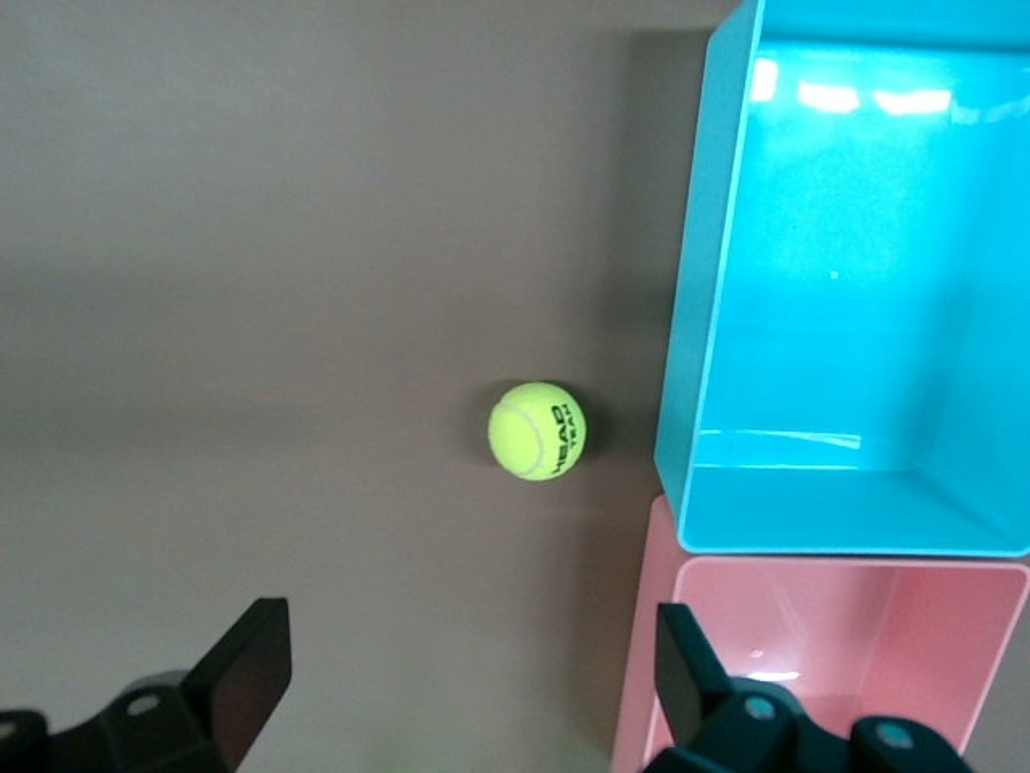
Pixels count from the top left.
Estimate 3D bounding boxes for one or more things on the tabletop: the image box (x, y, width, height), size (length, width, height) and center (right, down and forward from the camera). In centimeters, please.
1. yellow tennis ball: [488, 382, 99, 100], [6.3, 5.6, 6.0], [1.4, 2.4, 42.6] cm

